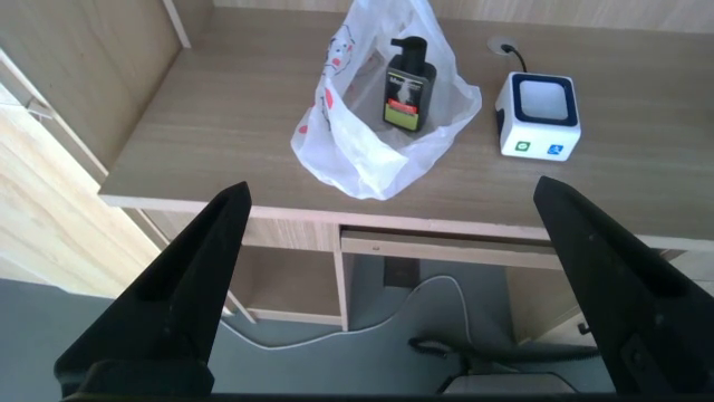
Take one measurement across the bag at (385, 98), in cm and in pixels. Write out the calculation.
Physical size ~ 18.6 cm
Endpoints: (325, 62), (454, 139)
Apparent size = sqrt((454 - 325)**2 + (139 - 62)**2) = 150 px
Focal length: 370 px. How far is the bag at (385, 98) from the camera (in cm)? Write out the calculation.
Distance = focal length * physical size / apparent size = 370 * 18.6 / 150 = 45.9 cm
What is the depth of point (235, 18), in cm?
72.0
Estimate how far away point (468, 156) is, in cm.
52.9
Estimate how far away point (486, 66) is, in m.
0.644
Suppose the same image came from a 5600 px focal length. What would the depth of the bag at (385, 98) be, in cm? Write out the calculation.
Distance = focal length * physical size / apparent size = 5600 * 18.6 / 150 = 694.4 cm
